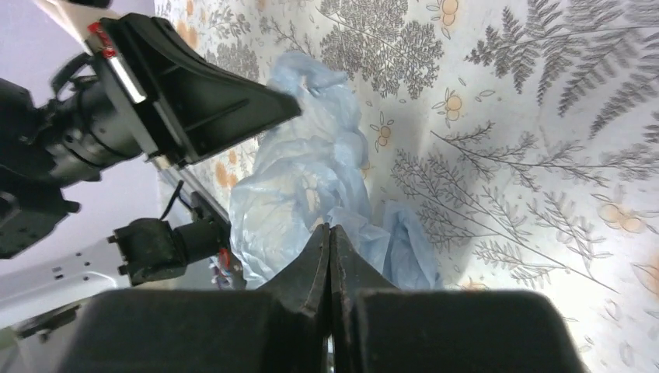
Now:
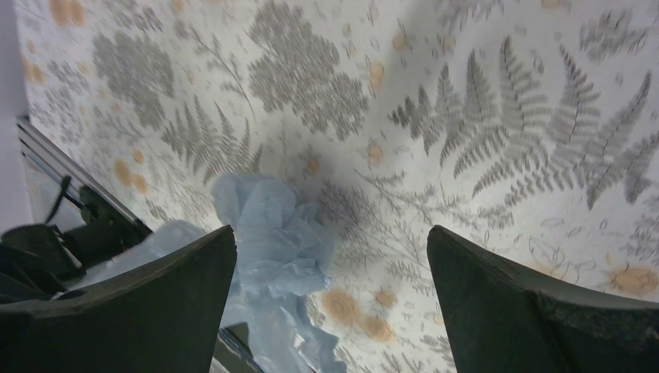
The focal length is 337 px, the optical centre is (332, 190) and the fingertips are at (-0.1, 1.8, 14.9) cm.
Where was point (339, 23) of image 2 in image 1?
out of view
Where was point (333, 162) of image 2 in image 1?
[407, 127]
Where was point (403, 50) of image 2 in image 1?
out of view
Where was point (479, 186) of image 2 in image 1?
[599, 123]
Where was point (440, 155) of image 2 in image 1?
[537, 91]
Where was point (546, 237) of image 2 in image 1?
out of view
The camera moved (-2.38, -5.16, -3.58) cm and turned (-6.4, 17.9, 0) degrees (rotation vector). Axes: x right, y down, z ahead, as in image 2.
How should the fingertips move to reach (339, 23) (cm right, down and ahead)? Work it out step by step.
In image 1: out of view, so can't triangulate
Estimated depth ≈ 24.5 cm
Right of the camera = (x − centre x) × depth / focal length = (339 − 332) × 24.5 / 337 = 0.5 cm
Down from the camera = (y − centre y) × depth / focal length = (23 − 190) × 24.5 / 337 = -12.1 cm
From the fingertips = (right, down, depth) − fingertips = (0.5, -12.1, 24.5) − (-0.1, 1.8, 14.9) = (0.6, -13.9, 9.6) cm
Between the fingers? no
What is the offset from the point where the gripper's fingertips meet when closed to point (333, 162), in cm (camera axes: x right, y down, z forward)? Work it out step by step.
In image 1: (407, 127)
Lens distortion: small
Without the rotation = (407, 127) rotated by (6.4, -17.9, 0) degrees = (301, 88)
Parallax in y = 88 − 162 = -74 px
Pixels from centre = 88 − 190 = -102 px
Depth = (focal length × move down − pixels from centre × move ahead) / parallax = (337 × (-5.16) − (-102) × (-3.58)) / (-74) = (-1738.92 − 365.16) / (-74) = -2104.08 / (-74) = 28.4 cm
Right of the camera = (x − centre x) × depth / focal length = (333 − 332) × 28.4 / 337 = 0.1 cm
Down from the camera = (y − centre y) × depth / focal length = (162 − 190) × 28.4 / 337 = -2.4 cm
From the fingertips = (right, down, depth) − fingertips = (0.1, -2.4, 28.4) − (-0.1, 1.8, 14.9) = (0.2, -4.2, 13.5) cm
Between the fingers? no
